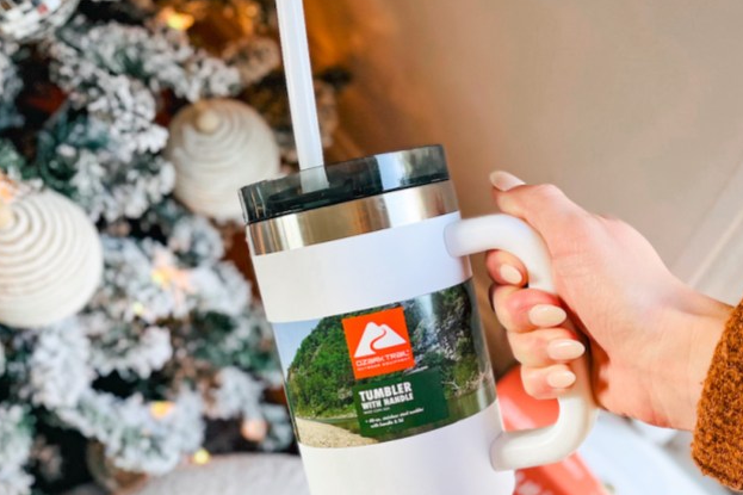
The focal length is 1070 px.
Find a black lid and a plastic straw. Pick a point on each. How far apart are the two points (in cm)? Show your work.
Black lid: at (342, 183), depth ≈ 47.8 cm
Plastic straw: at (298, 75), depth ≈ 48.7 cm
Offset across the image ≈ 5.5 cm
Depth offset = 48.7 - 47.8 = 0.9 cm
Straight-line distance = √(offset across the image² + depth offset²) = √(5.5² + 0.9²) = 5.6 cm
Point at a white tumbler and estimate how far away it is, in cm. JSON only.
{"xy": [403, 408], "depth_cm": 48.4}
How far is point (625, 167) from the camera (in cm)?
74.2
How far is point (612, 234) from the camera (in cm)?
55.9
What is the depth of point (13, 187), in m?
0.651
